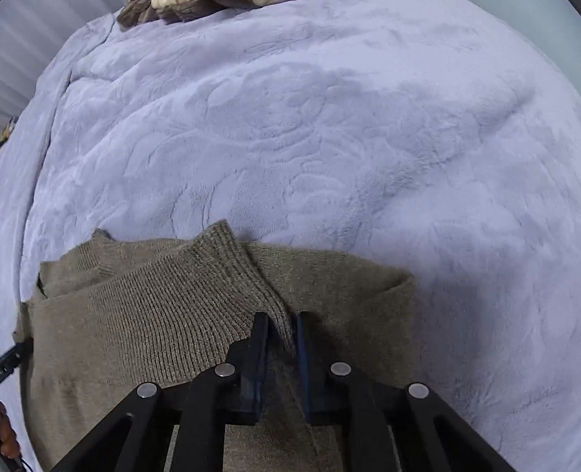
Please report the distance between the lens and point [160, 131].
Approximately 0.148 m

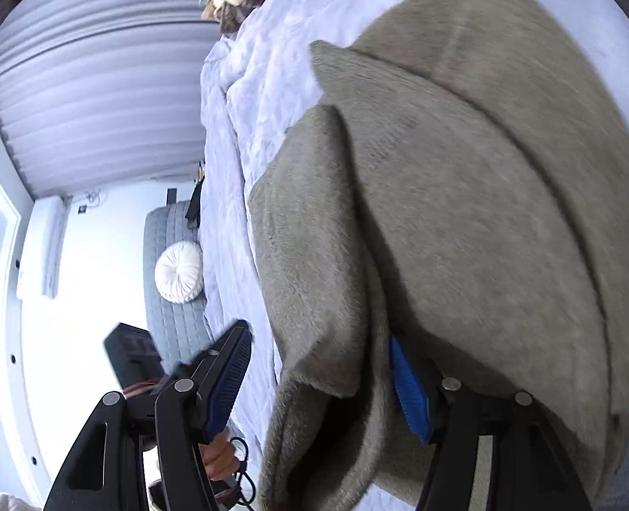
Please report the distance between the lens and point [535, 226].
Approximately 0.063 m

